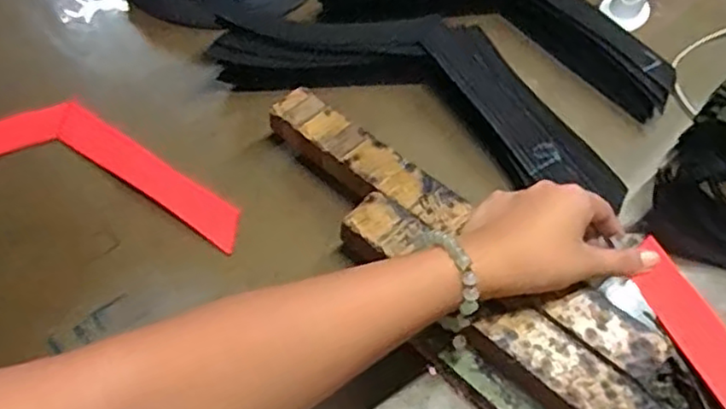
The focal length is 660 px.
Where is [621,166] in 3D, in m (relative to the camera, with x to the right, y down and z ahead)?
(0.216, -0.032, 0.558)

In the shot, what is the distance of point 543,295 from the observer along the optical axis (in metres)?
0.420

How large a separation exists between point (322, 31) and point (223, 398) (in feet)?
1.263

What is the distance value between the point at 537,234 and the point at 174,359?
0.732 feet

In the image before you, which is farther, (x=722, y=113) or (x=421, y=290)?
(x=722, y=113)

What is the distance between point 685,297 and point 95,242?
405 millimetres

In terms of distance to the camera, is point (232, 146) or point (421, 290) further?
point (232, 146)

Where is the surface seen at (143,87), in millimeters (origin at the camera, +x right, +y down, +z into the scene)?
(-204, -109, 611)

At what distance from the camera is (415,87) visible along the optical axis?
0.583 m

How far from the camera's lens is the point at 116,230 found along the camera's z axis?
0.477 metres

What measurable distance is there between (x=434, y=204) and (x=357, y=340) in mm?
153

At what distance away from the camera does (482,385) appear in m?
0.414

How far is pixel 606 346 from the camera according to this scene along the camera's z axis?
40.5 centimetres

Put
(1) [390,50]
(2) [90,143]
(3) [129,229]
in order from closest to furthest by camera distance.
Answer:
1. (3) [129,229]
2. (2) [90,143]
3. (1) [390,50]

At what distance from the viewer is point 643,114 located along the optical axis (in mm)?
586

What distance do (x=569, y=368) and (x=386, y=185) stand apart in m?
0.171

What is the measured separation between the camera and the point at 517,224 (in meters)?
0.406

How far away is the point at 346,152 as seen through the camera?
48.9cm

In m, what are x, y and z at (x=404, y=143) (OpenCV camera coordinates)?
(0.036, -0.052, 0.572)

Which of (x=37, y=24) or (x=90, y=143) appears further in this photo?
(x=37, y=24)

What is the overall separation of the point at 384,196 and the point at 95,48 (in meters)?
0.385

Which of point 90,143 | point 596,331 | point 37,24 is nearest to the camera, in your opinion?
point 596,331

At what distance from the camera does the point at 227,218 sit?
1.623 feet
